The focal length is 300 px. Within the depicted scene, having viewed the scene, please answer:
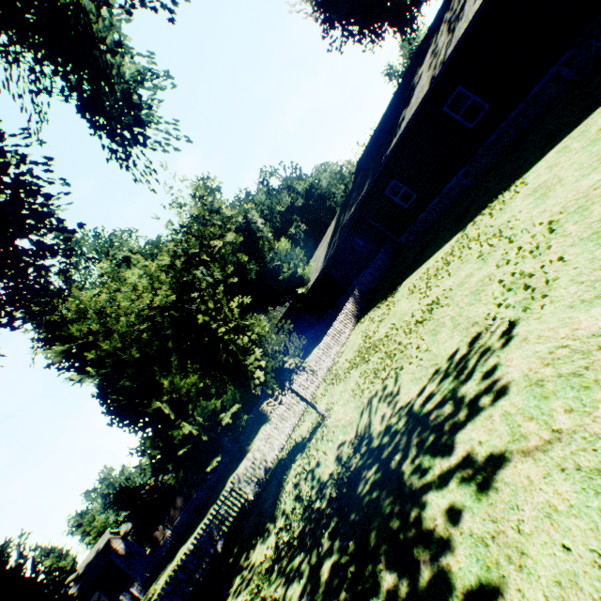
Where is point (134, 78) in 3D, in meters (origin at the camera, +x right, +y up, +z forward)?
(-7.22, 9.68, 13.09)

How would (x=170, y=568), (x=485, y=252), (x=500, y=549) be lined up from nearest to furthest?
1. (x=500, y=549)
2. (x=485, y=252)
3. (x=170, y=568)

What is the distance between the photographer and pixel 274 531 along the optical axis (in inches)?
375

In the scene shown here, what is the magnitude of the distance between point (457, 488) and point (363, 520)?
2.37 metres

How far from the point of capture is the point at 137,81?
12969mm

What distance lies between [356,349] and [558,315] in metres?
10.6

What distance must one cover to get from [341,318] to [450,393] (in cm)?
1376

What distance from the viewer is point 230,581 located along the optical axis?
1041cm

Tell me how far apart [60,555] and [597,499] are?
87.3 meters

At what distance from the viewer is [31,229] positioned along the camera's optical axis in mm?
9703

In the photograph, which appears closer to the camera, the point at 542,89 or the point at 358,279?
the point at 542,89

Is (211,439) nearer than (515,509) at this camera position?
No

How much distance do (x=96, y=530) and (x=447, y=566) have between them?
60299 mm

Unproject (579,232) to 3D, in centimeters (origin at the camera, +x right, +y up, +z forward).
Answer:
(487, 119, 523)

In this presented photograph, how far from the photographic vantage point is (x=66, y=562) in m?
57.2

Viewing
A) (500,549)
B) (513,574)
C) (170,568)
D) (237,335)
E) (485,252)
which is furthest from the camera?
(170,568)

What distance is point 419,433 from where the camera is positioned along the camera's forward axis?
5770mm

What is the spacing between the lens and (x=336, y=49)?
28.3 m

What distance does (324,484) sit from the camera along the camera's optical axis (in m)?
8.58

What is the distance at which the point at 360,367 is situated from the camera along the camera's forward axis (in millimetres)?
12047

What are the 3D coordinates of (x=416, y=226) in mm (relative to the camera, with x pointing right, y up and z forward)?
(7080, 4500, 18344)

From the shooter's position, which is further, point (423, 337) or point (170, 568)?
point (170, 568)

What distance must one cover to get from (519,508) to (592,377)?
1.64 meters
